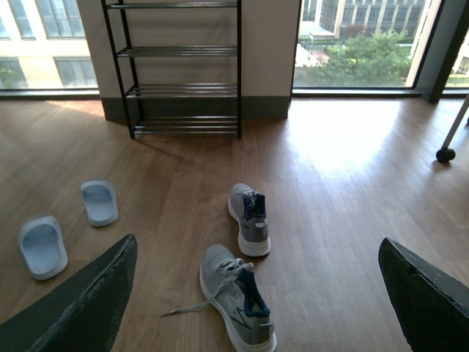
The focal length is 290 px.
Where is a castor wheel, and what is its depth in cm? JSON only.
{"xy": [445, 154], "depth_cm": 108.4}
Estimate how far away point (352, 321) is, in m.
0.589
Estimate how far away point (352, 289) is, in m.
0.648
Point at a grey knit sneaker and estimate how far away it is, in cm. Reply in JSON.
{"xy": [246, 203], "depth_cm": 69.3}
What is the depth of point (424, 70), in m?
1.652
